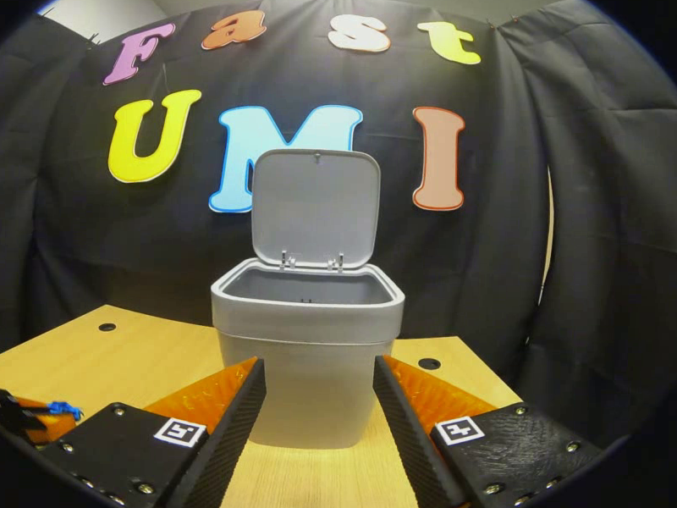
**What distance is pixel [194, 317] from the camera at? In metres, please. Number only.**
0.638

**How far is pixel [145, 86] from me, looking through this camera? In metres, please. Number only.**
0.493

**how far away is pixel [299, 124] from the camera in this shot
In metres, please. Number only.**
0.550

**How far back from the lens is pixel [419, 102]? In metres, please. Number only.**
0.562

